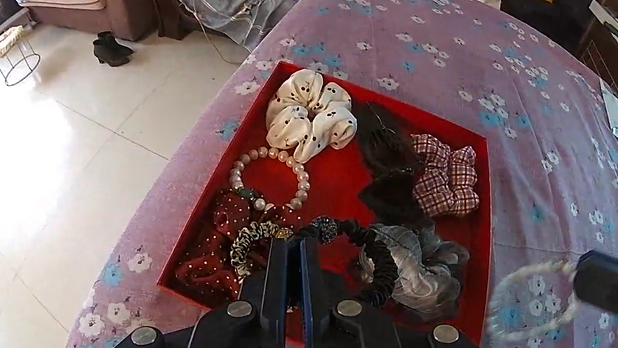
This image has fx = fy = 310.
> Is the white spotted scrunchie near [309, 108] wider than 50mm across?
Yes
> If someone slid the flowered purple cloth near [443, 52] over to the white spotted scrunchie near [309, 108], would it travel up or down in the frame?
Down
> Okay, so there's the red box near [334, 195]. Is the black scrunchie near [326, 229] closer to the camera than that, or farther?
Closer
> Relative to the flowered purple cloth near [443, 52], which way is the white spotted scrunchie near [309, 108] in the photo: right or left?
Left
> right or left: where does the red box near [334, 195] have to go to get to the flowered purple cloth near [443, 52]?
Right
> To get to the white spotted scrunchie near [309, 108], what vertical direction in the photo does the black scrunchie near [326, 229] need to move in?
Up
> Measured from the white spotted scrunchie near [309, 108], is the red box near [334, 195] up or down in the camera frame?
Down
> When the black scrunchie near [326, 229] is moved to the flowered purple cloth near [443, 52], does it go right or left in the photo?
Right
